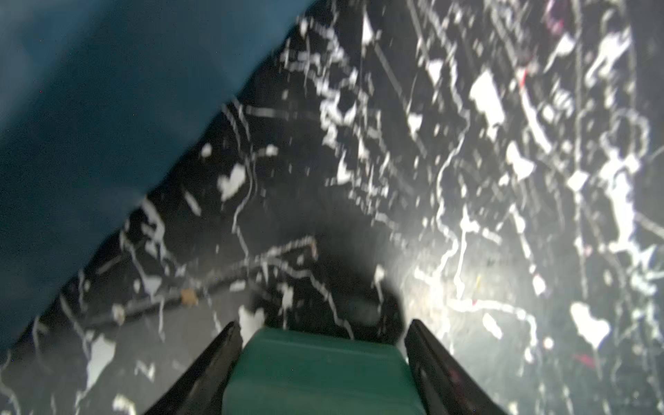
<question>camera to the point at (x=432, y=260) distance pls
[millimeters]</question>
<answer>That's 100 millimeters.</answer>
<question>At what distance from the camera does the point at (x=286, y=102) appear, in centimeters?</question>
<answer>The point at (x=286, y=102) sits about 9.9 centimeters away.</answer>
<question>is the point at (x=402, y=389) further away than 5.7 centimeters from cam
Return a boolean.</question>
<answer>True</answer>
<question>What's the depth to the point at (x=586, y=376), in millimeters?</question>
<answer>Looks like 101 millimeters.</answer>
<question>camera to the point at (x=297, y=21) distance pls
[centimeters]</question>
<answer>Around 9.7 centimeters.</answer>
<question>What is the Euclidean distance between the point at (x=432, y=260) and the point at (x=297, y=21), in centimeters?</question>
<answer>The distance is about 11.1 centimeters.</answer>
